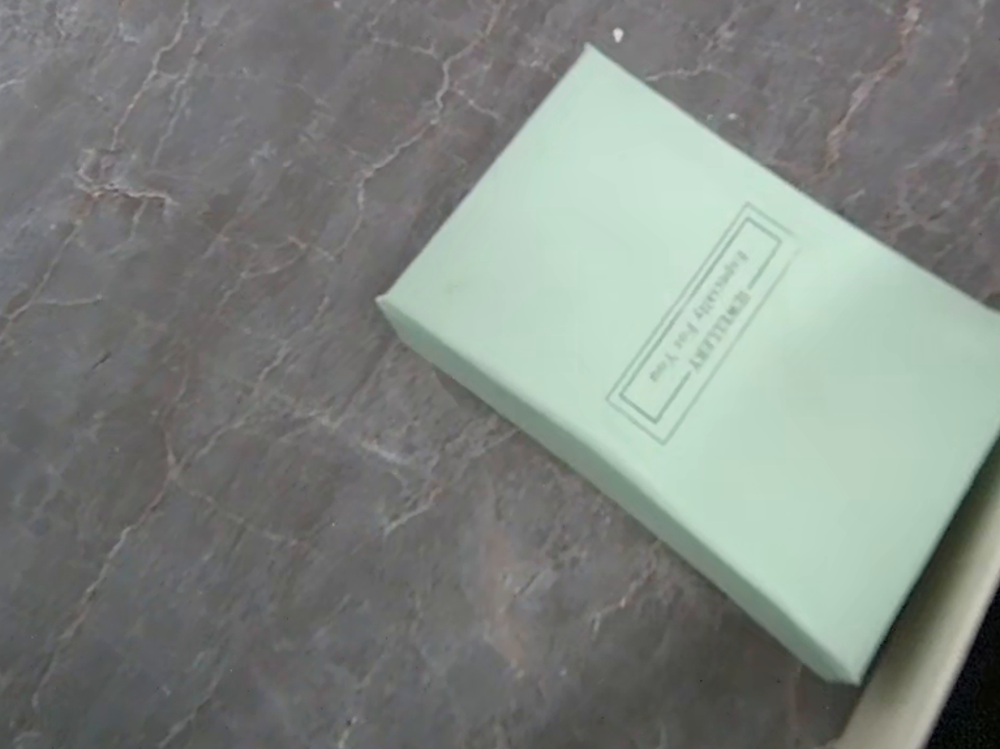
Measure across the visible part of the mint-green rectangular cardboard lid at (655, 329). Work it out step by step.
Real size ≈ 7.8 cm
Endpoints: (461, 204), (949, 518)
Size in the image = sqrt((949 - 461)^2 + (518 - 204)^2) = 580 px
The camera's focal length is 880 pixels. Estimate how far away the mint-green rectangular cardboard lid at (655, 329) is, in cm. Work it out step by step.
Distance from the camera = focal length * real size / size in the image = 880 * 7.8 / 580 = 11.8 cm
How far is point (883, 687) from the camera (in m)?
0.120
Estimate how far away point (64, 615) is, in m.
0.141
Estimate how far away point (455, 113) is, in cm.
17.0
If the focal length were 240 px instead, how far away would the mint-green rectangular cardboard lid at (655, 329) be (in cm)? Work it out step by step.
Distance from the camera = focal length * real size / size in the image = 240 * 7.8 / 580 = 3.2 cm
